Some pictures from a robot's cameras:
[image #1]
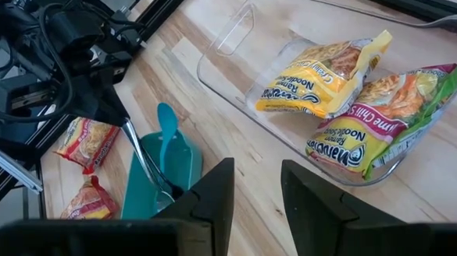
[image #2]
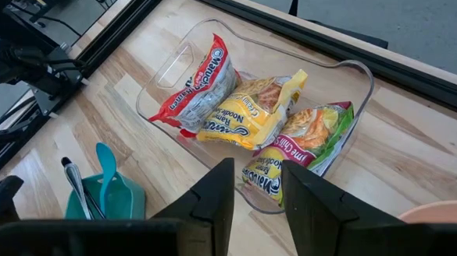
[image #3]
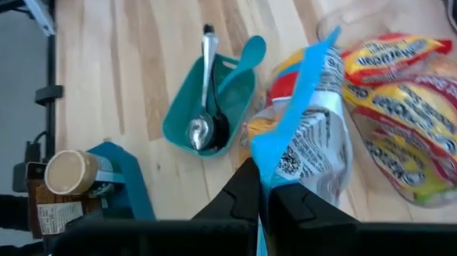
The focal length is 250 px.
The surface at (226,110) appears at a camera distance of 41.7 centimeters.
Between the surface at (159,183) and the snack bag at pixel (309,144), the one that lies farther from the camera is the surface at (159,183).
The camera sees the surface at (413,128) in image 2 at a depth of 28.8 centimeters.
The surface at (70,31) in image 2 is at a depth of 271.5 centimeters.
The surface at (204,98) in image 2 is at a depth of 32.5 centimeters.
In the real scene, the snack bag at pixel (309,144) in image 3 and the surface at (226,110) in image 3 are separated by 32.7 centimeters, point to point.
